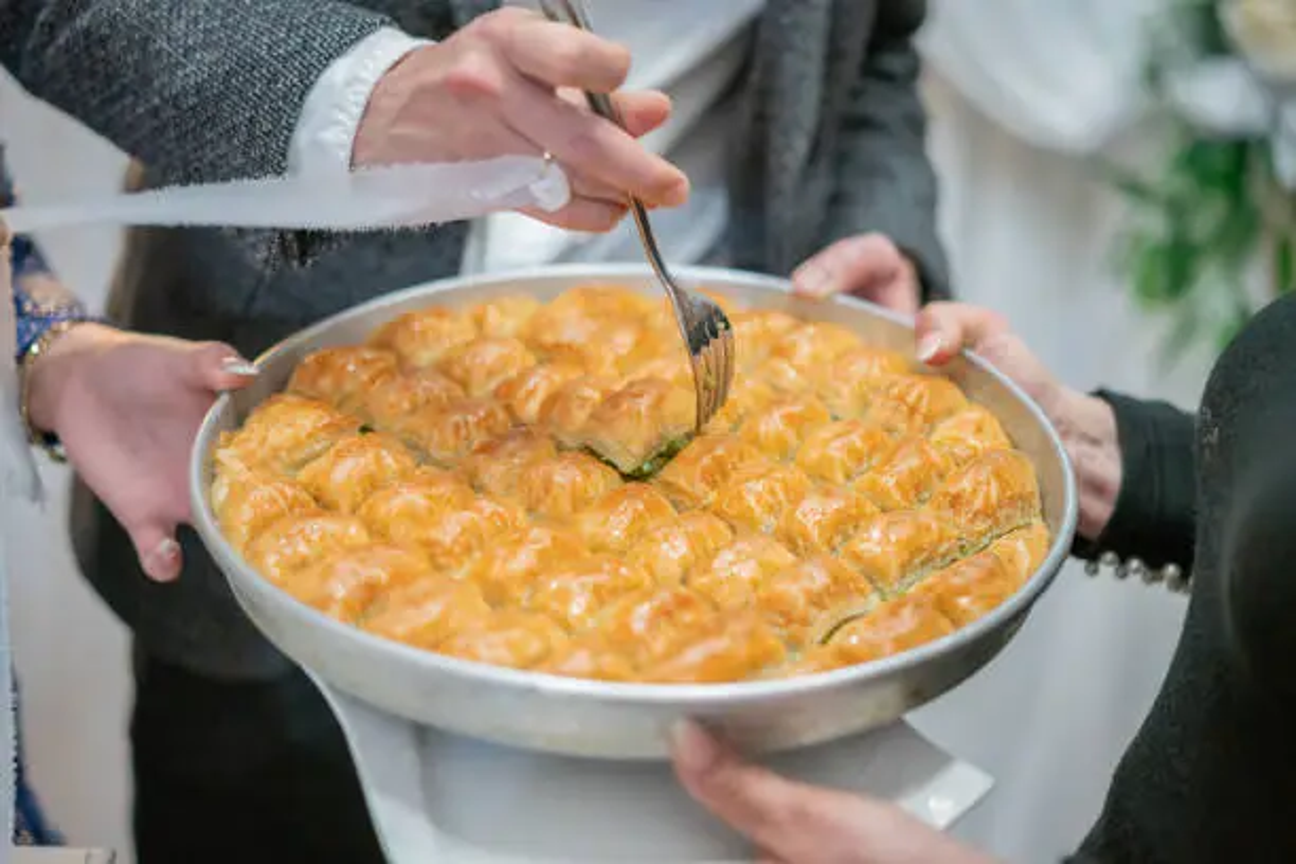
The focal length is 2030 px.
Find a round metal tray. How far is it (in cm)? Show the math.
Location: (630, 704)
Opposite edges: (210, 551), (1049, 577)
Size in pixels = sqrt((1049 - 210)^2 + (577 - 551)^2) = 839 px
Real size: about 32.2 cm
Depth = focal length * real size / size in pixels = 2030 * 32.2 / 839 = 77.9 cm
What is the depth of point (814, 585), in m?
0.869
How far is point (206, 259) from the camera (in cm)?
116.0
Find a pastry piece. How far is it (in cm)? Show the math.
Location: (354, 579)
Opposite edges: (291, 594), (426, 562)
Size in pixels = sqrt((426 - 291)^2 + (594 - 562)^2) = 139 px
Real size: about 5.8 cm
Depth = focal length * real size / size in pixels = 2030 * 5.8 / 139 = 84.7 cm
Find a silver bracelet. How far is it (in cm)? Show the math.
Location: (1142, 572)
Opposite edges: (1085, 562), (1191, 581)
Size in pixels = sqrt((1191 - 1085)^2 + (581 - 562)^2) = 108 px
Real size: about 5.6 cm
Depth = focal length * real size / size in pixels = 2030 * 5.6 / 108 = 105.3 cm
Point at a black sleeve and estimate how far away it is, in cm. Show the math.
Location: (1150, 486)
Opposite edges: (1148, 564), (1155, 403)
Size in pixels = sqrt((1155 - 1148)^2 + (564 - 403)^2) = 161 px
Real size: about 8.4 cm
Depth = focal length * real size / size in pixels = 2030 * 8.4 / 161 = 105.9 cm
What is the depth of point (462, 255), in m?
1.151
